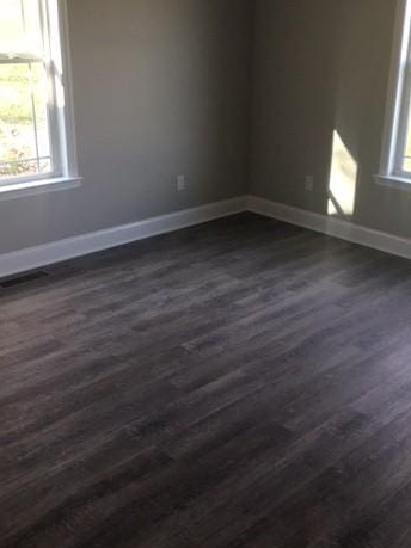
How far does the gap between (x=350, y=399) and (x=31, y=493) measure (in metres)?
1.37

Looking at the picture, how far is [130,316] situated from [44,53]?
178cm

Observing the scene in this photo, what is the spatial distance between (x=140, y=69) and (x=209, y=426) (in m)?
2.75

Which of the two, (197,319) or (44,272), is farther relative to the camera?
(44,272)

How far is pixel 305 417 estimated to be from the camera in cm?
267

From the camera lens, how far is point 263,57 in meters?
5.00

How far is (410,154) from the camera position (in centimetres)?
429

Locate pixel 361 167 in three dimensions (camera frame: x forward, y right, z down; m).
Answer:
(4.53, 1.13, -0.77)

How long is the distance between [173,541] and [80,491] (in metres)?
0.41

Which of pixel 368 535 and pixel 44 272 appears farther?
pixel 44 272

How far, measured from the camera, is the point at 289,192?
5133 millimetres

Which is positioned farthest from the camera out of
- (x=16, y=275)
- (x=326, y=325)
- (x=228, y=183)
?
(x=228, y=183)

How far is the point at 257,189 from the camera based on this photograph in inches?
213

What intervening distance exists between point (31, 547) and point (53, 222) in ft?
8.45

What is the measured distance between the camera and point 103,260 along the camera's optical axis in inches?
172

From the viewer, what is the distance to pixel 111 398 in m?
2.81

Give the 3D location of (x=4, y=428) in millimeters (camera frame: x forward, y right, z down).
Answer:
(2603, -813, 622)

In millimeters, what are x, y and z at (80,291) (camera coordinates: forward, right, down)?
(3860, -754, 107)

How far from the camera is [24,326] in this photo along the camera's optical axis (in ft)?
11.3

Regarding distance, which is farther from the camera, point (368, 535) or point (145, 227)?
point (145, 227)

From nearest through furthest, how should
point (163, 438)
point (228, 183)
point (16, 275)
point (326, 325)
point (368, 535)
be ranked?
point (368, 535), point (163, 438), point (326, 325), point (16, 275), point (228, 183)

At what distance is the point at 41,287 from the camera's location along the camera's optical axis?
3936 mm

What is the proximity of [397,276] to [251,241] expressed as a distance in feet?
3.74
